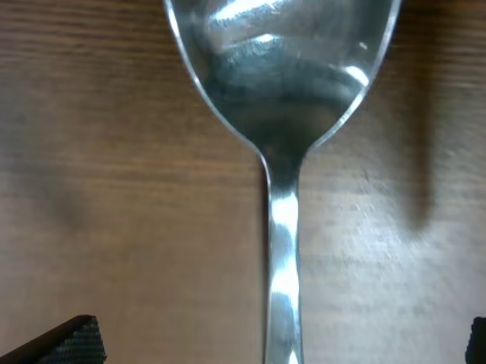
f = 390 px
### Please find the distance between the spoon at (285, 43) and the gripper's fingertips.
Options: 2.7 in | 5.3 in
2.7 in

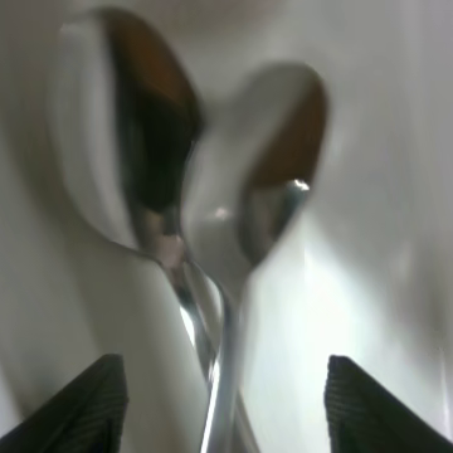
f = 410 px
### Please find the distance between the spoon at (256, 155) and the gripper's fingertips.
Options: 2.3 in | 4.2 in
2.3 in

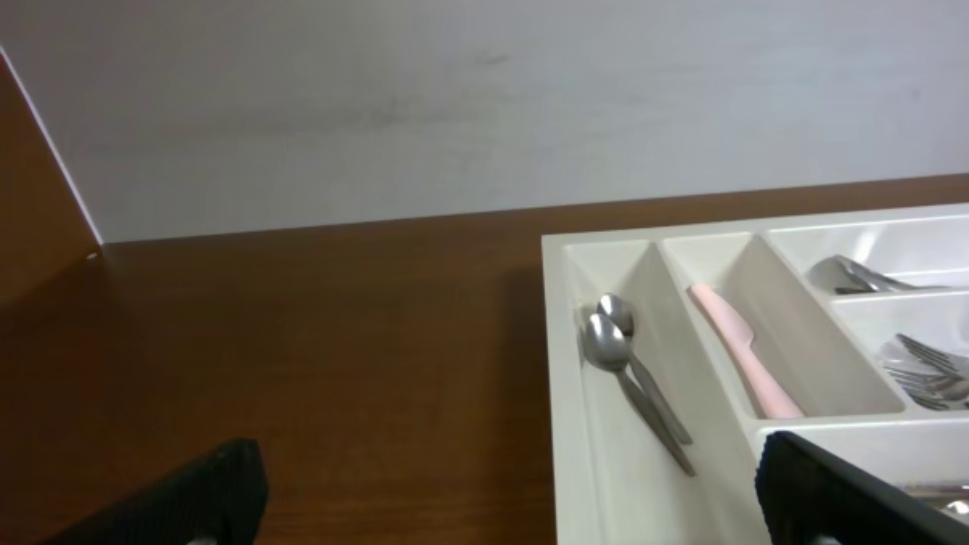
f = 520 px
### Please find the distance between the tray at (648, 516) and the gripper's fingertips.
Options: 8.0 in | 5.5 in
8.0 in

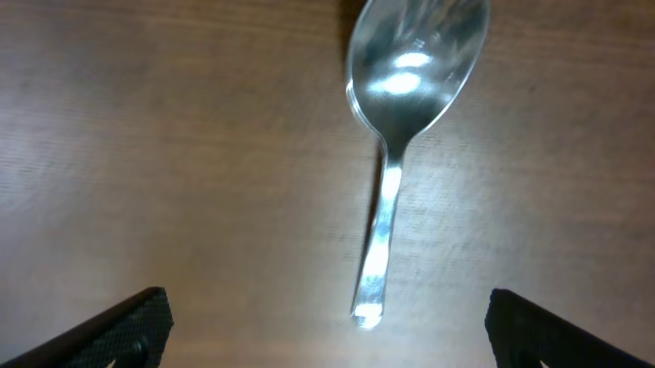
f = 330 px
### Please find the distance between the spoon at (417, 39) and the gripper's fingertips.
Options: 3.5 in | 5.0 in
3.5 in

